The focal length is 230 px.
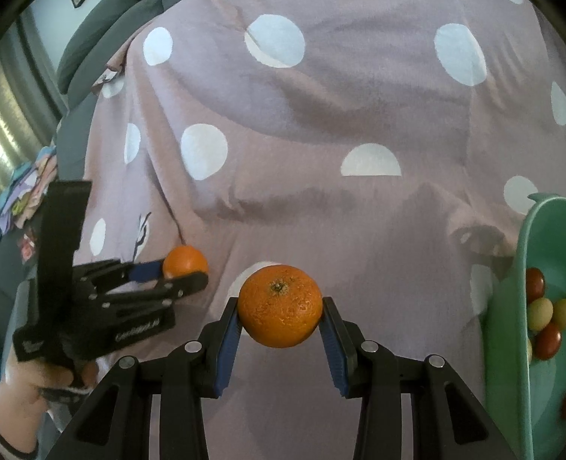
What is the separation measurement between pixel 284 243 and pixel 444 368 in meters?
0.179

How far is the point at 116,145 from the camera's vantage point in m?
0.321

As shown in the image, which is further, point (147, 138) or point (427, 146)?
point (147, 138)

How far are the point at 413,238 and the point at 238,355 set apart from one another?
0.163m

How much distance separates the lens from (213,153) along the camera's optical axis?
0.820 feet

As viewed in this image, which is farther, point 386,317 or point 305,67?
point 305,67

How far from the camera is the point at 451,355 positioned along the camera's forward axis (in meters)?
0.090

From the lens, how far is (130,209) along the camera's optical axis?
0.956ft

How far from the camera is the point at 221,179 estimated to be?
0.250 metres

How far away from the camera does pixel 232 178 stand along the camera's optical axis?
24.8 cm

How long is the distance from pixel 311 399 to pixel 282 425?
26 mm

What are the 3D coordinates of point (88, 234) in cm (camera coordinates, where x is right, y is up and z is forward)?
(-39.0, -0.3, 34.5)

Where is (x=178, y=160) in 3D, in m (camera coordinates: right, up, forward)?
(-0.130, 0.089, 0.261)

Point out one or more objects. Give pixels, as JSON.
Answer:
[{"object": "teal plastic bowl", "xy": [507, 324]}]

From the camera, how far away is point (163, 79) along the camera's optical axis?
0.239 m

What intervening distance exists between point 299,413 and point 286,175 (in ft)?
0.718

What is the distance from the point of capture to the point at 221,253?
240 mm

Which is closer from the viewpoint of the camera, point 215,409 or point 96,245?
point 215,409
